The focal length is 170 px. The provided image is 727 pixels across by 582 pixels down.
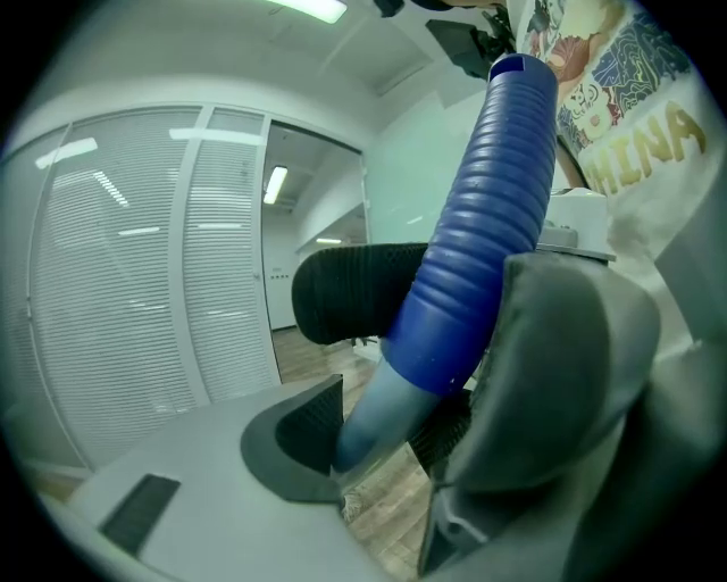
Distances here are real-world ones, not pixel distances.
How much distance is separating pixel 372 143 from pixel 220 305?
5.916 ft

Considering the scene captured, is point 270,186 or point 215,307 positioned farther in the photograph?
point 270,186

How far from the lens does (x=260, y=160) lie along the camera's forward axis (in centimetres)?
89.0

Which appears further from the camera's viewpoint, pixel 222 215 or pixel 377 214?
pixel 377 214

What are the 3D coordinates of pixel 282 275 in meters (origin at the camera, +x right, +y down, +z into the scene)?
(-2.410, -0.412, 4.487)

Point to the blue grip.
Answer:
(477, 238)

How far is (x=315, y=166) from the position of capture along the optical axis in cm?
311.0

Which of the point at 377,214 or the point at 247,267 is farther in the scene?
the point at 377,214

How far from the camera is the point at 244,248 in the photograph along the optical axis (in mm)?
877

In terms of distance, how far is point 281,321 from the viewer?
446.4 centimetres

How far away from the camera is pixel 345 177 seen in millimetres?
2491

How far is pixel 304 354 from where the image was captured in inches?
110.71

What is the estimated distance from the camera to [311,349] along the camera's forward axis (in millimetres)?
3044

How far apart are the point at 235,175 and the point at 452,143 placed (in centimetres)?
138.4

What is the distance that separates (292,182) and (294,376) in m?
4.116

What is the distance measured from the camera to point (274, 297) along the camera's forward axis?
4.344m

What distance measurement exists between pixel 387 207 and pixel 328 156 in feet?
8.603

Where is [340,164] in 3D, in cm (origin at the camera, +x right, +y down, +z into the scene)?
(-49.1, -220.0, 257.1)
